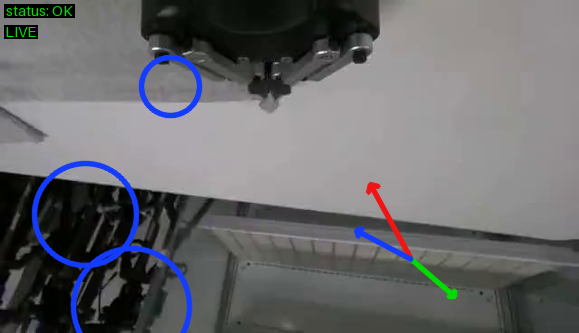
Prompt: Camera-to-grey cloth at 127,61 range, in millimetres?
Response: The grey cloth at 127,61 sits about 235 millimetres away.

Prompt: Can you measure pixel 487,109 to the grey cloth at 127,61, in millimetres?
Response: Roughly 281 millimetres.

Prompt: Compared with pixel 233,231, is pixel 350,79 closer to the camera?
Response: yes

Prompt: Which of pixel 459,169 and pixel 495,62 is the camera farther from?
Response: I'd go with pixel 459,169.

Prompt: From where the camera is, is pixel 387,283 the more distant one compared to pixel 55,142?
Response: yes

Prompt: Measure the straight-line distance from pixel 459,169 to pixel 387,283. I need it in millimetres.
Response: Just about 862 millimetres.

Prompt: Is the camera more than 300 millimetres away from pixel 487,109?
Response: no

